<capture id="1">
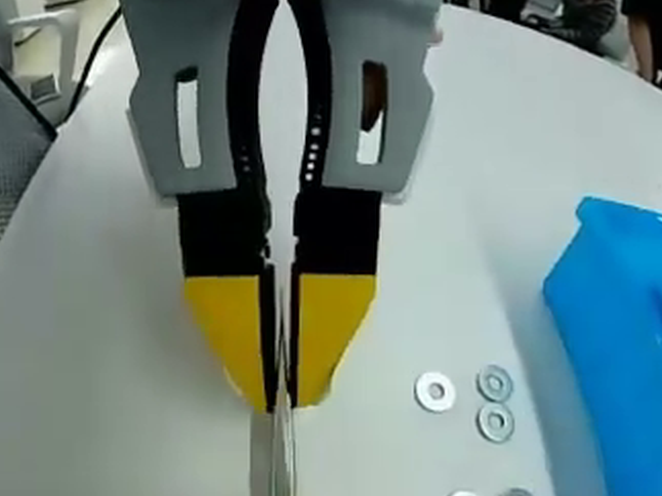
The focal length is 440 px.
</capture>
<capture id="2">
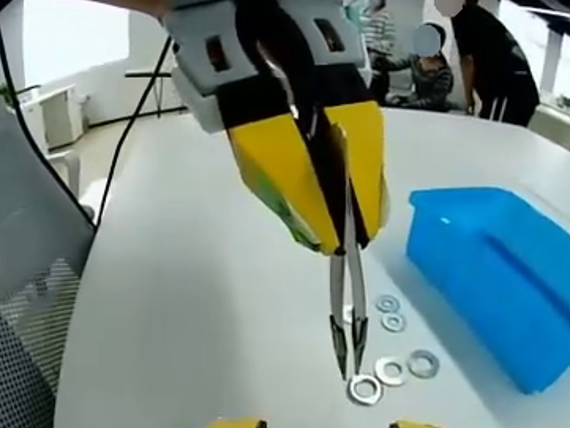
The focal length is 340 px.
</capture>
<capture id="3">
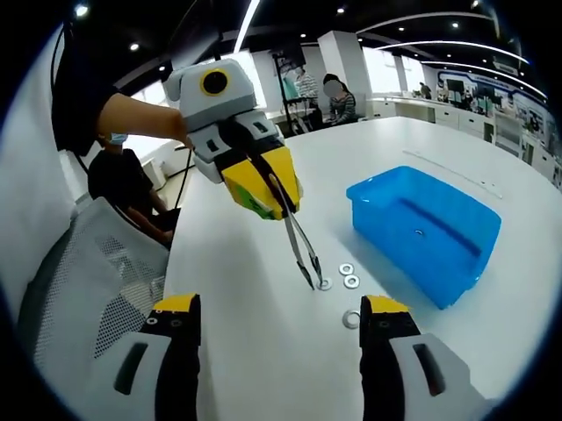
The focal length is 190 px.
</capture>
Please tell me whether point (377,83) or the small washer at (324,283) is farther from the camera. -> point (377,83)
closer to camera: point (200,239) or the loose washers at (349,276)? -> the loose washers at (349,276)
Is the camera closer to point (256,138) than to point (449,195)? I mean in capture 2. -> yes
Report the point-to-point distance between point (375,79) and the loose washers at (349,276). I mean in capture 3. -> 216.5 inches
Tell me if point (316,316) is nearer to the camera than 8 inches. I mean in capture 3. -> yes
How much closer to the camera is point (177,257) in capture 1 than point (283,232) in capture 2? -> 4.3 inches
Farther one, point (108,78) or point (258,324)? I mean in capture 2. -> point (108,78)
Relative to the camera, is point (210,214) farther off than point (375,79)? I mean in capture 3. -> no
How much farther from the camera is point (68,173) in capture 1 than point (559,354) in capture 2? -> 3.5 inches
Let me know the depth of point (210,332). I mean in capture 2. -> 7.3 inches
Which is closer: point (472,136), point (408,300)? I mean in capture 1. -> point (408,300)
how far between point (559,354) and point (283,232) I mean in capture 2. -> 8.8 inches
